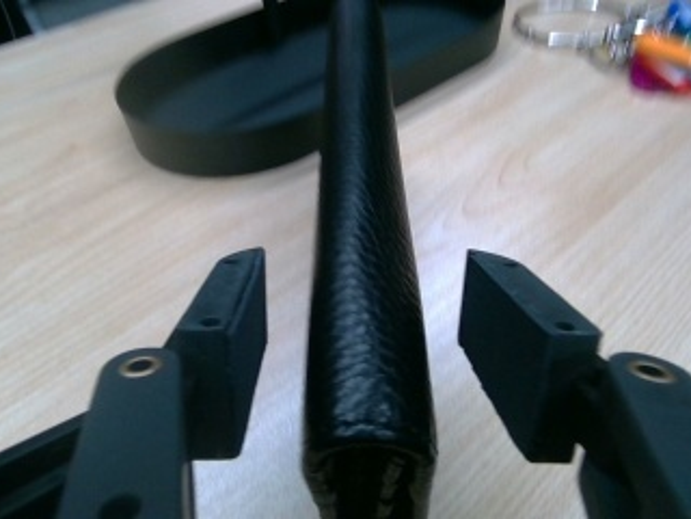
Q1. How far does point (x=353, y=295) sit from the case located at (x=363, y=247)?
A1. Roughly 1.2 centimeters.

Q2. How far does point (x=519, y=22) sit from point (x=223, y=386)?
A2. Roughly 40.8 centimeters.

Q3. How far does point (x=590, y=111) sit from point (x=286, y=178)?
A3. Roughly 19.0 centimeters.

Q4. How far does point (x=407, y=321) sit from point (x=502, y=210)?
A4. Roughly 16.8 centimeters.

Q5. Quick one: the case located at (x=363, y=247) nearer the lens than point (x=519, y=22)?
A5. yes

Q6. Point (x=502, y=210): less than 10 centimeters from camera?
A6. no

